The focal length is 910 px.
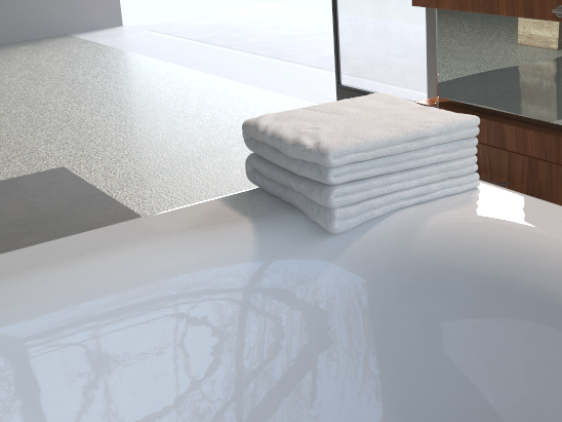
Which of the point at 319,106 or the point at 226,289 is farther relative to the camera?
the point at 319,106

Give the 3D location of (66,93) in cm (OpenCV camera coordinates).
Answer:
(-120, -65, 505)

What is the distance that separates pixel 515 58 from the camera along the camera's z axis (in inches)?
105

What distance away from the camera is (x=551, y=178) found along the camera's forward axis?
2598mm

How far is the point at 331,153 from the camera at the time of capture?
4.61 feet

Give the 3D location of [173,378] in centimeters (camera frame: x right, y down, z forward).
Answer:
(-16, 25, 140)

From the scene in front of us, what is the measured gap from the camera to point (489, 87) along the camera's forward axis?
2785 millimetres

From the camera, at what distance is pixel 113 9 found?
24.4 ft

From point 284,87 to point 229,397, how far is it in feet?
11.5

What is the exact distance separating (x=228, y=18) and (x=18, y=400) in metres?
6.46

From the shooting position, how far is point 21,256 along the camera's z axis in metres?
1.42

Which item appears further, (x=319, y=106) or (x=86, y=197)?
(x=86, y=197)

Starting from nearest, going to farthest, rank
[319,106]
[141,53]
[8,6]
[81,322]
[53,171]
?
[81,322] → [319,106] → [53,171] → [141,53] → [8,6]

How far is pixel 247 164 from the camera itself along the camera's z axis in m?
1.66

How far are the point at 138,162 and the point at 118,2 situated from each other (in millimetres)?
4146

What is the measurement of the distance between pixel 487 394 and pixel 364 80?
8.16 meters

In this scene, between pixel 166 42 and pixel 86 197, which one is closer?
pixel 86 197

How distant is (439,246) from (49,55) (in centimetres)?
535

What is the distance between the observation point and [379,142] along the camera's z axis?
1442 mm

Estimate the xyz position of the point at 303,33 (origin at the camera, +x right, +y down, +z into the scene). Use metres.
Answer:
(0.16, -1.28, 6.49)

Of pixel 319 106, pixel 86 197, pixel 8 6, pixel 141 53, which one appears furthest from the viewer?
pixel 8 6

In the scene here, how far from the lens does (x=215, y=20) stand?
7.46 metres

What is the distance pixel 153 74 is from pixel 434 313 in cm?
424
